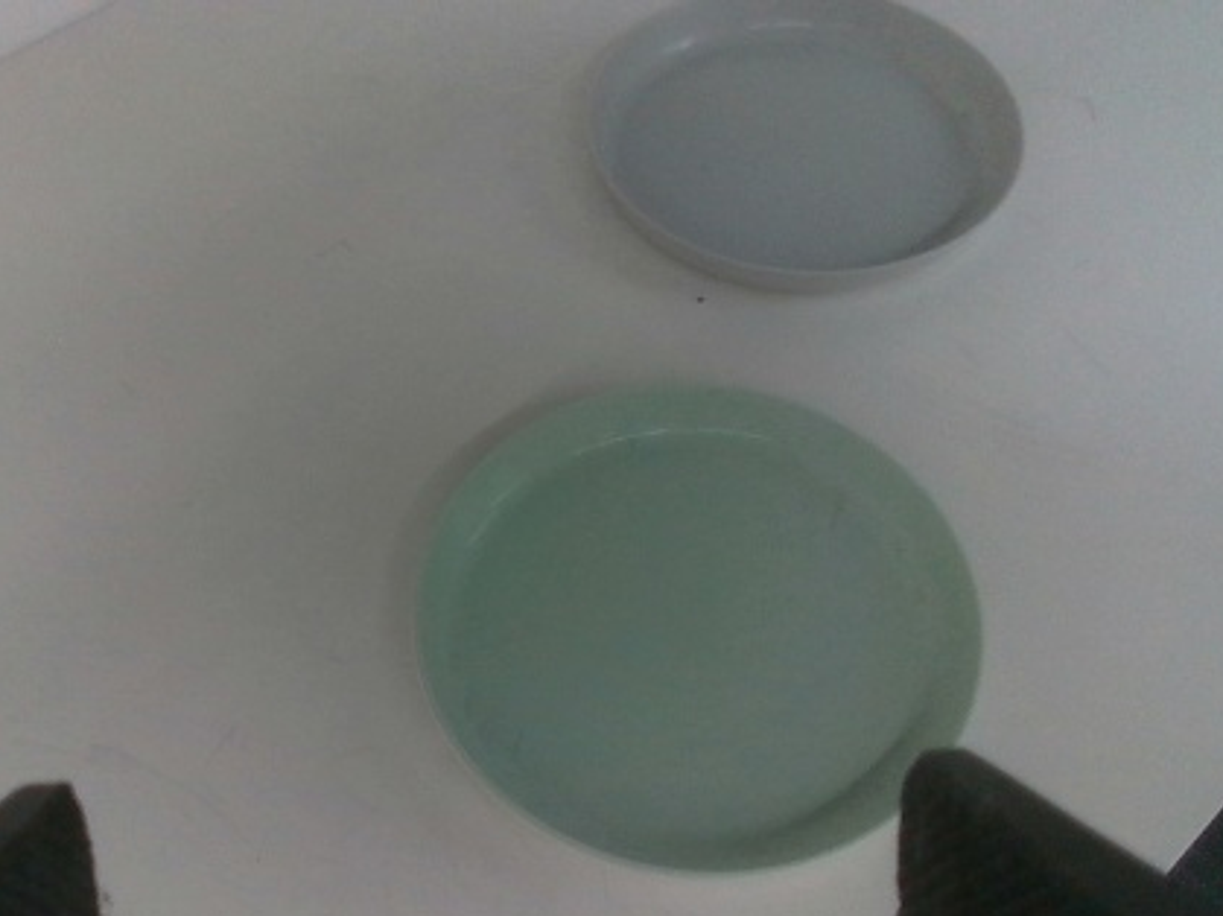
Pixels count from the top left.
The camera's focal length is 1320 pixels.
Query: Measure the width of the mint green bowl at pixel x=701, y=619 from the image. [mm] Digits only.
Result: 197
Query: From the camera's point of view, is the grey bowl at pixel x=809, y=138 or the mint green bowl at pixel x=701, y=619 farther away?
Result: grey bowl
